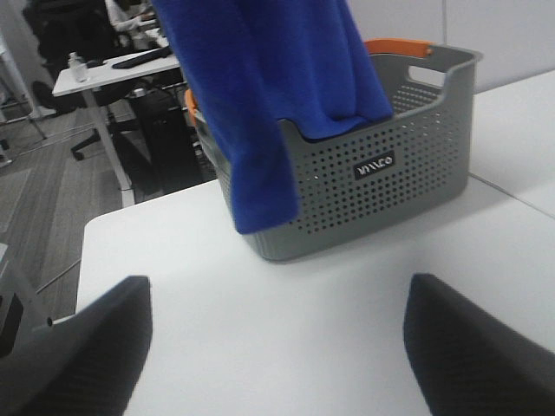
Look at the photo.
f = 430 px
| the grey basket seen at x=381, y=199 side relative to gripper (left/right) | Right |
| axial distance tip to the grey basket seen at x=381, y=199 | 32.1 centimeters |
